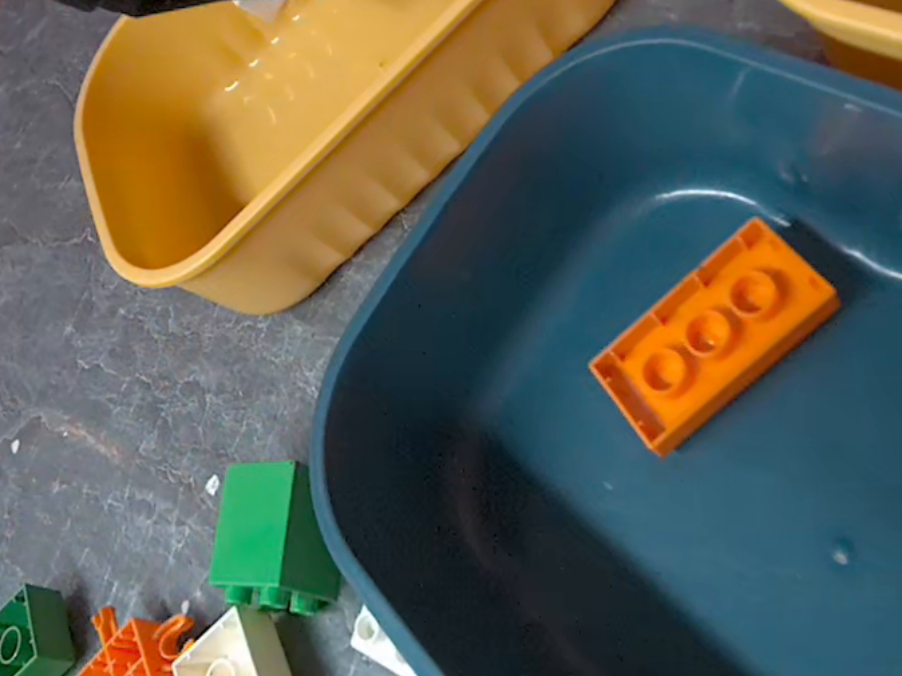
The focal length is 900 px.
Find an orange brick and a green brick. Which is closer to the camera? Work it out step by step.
Orange brick: pixel (735, 316), depth ≈ 25.7 cm
Green brick: pixel (272, 562), depth ≈ 29.3 cm
Comparison: 25.7 < 29.3
Closer to the camera: orange brick
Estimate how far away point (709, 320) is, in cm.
26.0
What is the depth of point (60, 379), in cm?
45.2
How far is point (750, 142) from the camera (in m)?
0.26
